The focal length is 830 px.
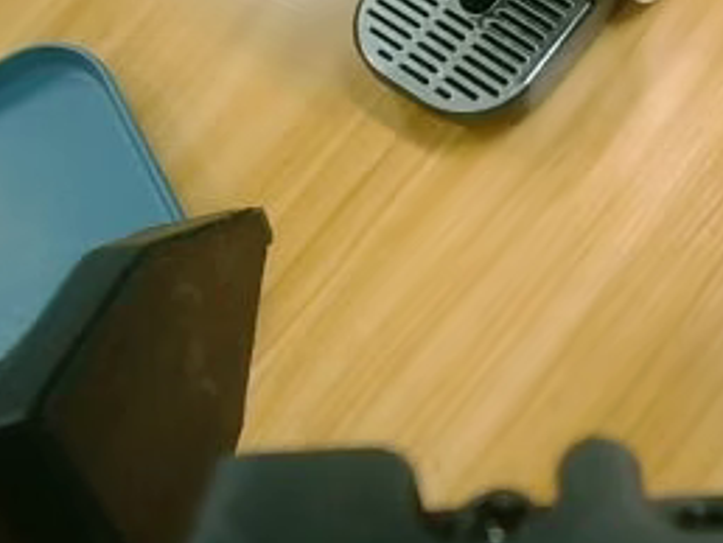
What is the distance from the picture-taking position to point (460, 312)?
1.088 ft

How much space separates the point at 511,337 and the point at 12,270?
0.700ft

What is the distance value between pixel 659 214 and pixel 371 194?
121 millimetres

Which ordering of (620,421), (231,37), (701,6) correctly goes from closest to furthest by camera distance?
1. (620,421)
2. (701,6)
3. (231,37)

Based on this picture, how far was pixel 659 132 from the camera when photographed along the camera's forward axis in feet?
1.07

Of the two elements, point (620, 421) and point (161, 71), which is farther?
point (161, 71)

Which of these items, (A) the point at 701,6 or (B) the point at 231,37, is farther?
(B) the point at 231,37

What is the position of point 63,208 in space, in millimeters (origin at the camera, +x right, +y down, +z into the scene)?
(-122, -27, 401)

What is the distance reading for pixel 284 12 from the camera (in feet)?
1.31

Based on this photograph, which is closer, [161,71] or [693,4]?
[693,4]

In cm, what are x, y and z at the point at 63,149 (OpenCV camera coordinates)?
(-12.5, -5.3, 41.0)

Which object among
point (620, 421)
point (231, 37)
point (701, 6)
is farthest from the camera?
point (231, 37)

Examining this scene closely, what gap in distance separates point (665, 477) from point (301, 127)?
212 mm

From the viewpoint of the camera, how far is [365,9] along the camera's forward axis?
355 mm

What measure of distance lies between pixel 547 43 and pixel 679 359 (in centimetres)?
13.6

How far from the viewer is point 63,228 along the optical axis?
398mm

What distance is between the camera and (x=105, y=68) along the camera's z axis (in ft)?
1.33

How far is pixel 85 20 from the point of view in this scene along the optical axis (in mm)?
430

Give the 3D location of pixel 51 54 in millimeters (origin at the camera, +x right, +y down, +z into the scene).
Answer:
(-132, -96, 418)

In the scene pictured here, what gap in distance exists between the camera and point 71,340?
0.09 meters

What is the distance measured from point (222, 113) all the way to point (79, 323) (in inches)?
12.22

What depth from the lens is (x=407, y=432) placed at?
32.5 centimetres

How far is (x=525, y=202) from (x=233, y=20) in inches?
6.43
